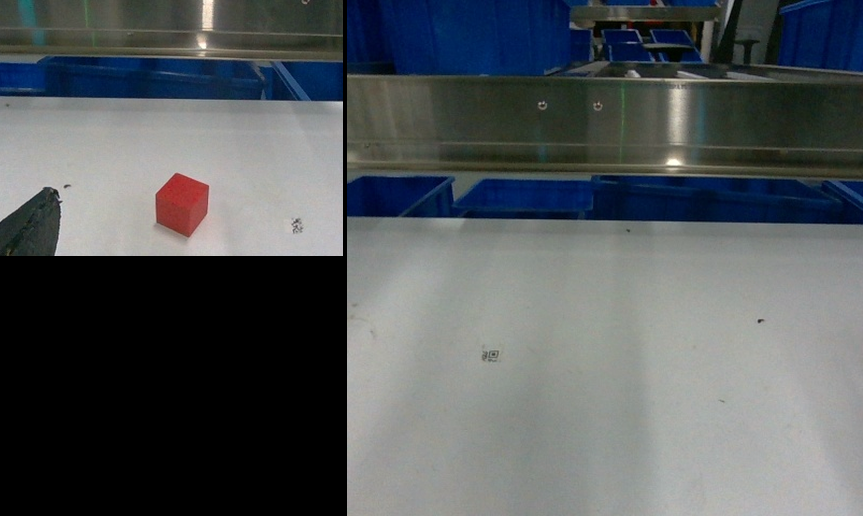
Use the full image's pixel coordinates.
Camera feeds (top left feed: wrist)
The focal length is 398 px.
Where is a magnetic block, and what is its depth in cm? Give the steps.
Location: (183, 204)
Endpoints: (170, 229), (192, 178)
Span in pixels = sqrt((192 - 170)**2 + (229 - 178)**2) = 56 px
Actual span ~ 4.8 cm
Depth = focal length * actual span / span in pixels = 398 * 4.8 / 56 = 34.1 cm
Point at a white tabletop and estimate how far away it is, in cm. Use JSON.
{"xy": [112, 156], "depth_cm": 44.2}
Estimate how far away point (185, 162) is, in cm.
43.6
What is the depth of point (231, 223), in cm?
35.9
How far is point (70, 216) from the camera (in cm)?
36.3
